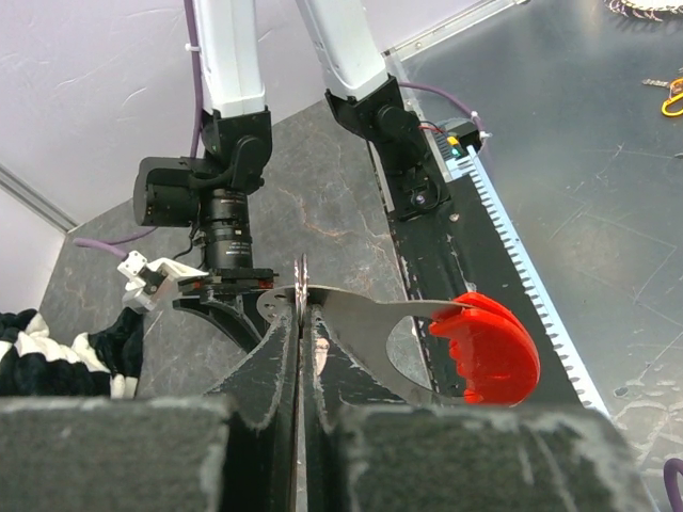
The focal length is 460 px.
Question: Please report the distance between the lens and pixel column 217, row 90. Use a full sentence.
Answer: The z-distance from the camera to pixel column 217, row 90 is 42.4 cm.

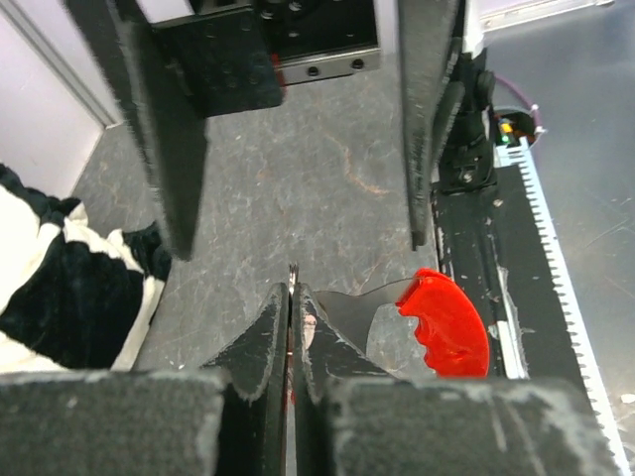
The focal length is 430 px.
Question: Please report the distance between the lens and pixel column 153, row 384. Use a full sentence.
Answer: The z-distance from the camera to pixel column 153, row 384 is 3.3 cm.

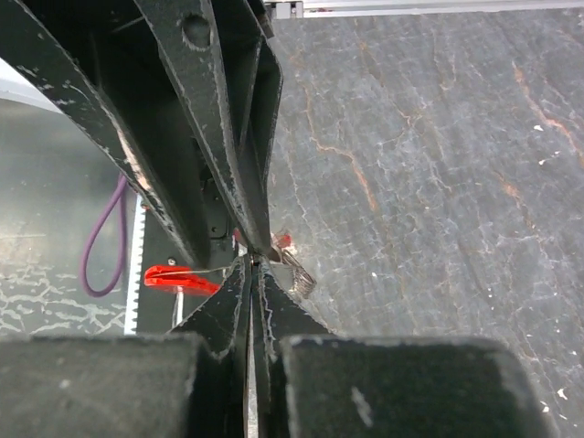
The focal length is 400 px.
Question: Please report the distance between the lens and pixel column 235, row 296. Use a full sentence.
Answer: The z-distance from the camera to pixel column 235, row 296 is 10.2 cm.

